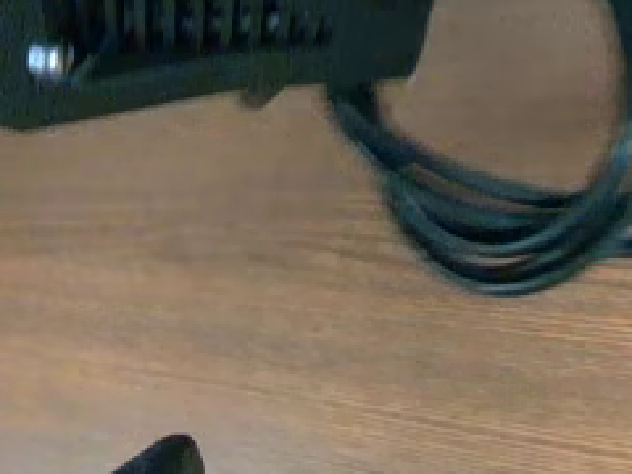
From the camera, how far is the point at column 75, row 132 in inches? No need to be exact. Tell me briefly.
The point at column 75, row 132 sits about 23 in away.
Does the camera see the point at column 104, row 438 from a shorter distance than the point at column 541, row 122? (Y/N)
N
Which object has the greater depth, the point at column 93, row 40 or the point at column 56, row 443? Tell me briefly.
Farther: the point at column 56, row 443
